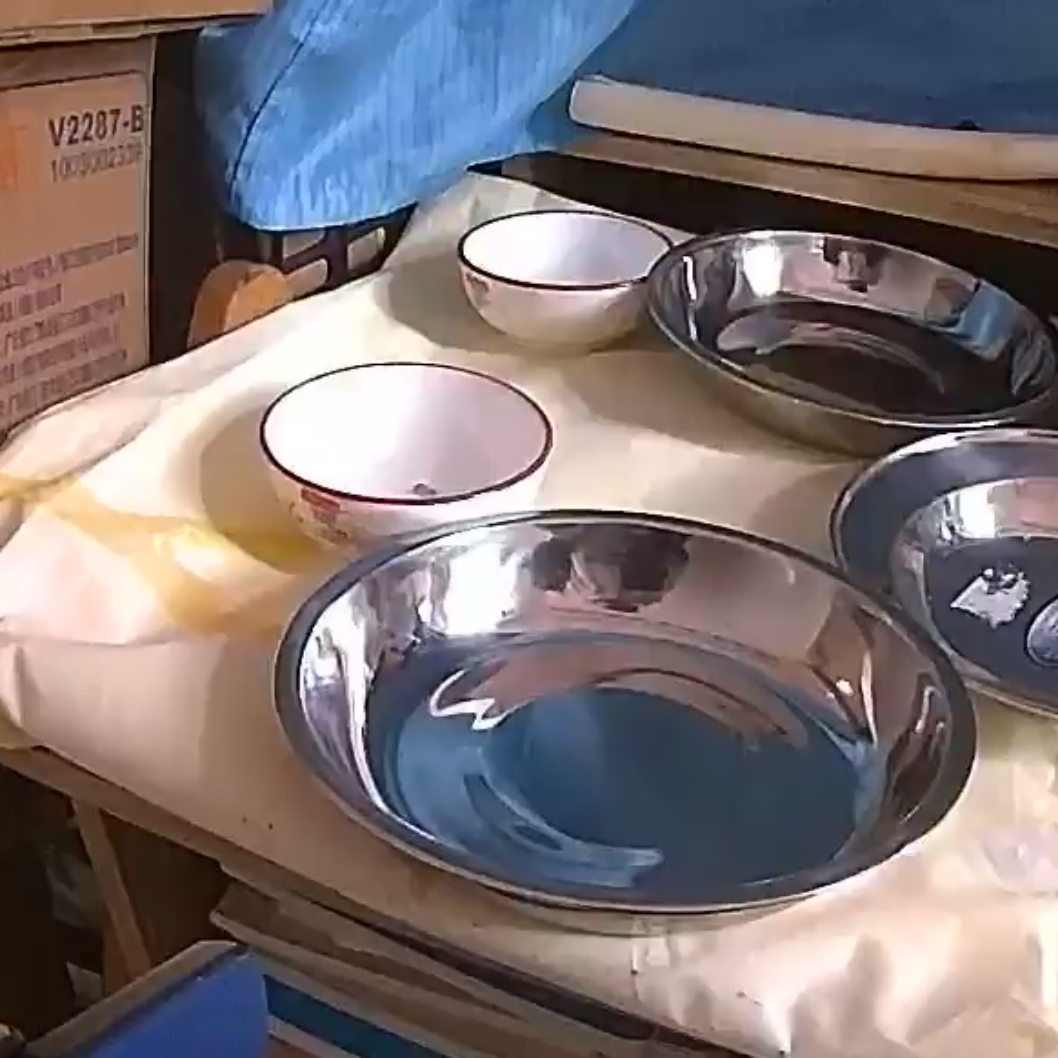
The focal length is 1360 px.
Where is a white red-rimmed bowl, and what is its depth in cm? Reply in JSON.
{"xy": [380, 453], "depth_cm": 42.6}
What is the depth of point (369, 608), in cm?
33.9
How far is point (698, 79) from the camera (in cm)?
57.6
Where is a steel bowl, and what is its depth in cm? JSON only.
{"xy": [593, 717], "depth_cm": 34.5}
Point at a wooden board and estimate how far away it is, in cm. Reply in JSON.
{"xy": [1028, 215], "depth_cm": 53.0}
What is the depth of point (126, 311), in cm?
43.8
